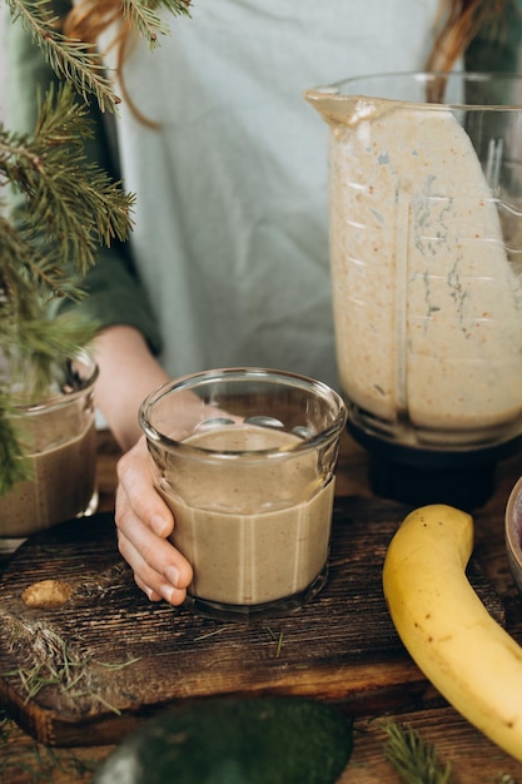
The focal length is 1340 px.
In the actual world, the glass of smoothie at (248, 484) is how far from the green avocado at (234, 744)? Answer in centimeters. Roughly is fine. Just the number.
11
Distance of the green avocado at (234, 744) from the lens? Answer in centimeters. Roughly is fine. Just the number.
50
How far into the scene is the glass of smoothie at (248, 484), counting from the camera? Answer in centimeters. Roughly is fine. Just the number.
57
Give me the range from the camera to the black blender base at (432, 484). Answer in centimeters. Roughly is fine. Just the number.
68
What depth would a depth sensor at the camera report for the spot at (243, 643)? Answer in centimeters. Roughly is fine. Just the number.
57
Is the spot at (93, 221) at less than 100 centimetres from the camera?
Yes.
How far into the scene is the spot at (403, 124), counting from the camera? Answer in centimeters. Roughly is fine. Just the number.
60
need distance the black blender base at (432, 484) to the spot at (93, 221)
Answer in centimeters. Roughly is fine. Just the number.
24
